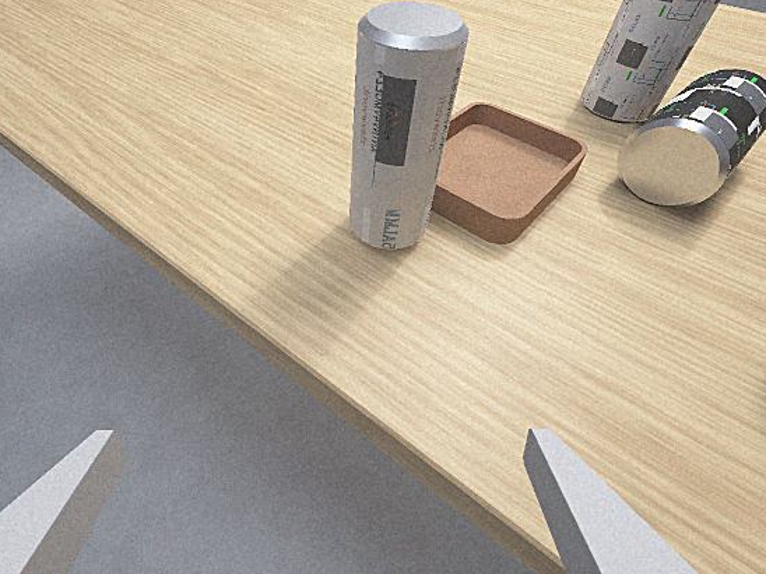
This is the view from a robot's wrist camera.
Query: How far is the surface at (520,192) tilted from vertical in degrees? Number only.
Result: 90
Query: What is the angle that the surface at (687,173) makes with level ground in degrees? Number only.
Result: 90
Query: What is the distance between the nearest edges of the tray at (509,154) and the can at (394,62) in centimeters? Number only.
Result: 0.8
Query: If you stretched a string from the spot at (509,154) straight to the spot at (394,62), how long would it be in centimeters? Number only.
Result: 19.9
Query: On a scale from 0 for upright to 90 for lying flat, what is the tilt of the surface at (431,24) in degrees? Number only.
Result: 90
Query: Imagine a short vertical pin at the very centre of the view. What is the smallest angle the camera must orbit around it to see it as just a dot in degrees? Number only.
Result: 39
